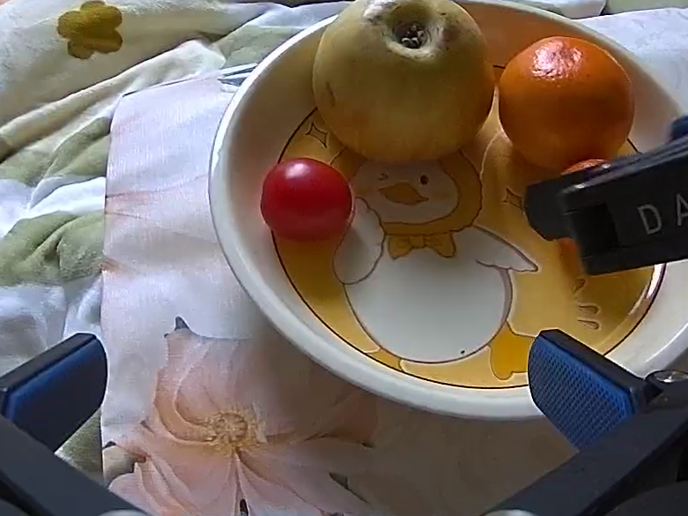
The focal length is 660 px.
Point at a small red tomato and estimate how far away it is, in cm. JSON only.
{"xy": [308, 203], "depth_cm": 22.6}
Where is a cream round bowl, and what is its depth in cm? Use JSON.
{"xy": [270, 103], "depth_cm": 26.2}
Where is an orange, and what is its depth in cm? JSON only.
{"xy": [563, 95], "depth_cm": 23.1}
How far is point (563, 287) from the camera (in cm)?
22.4
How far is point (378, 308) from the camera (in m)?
0.223
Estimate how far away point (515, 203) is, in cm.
24.9
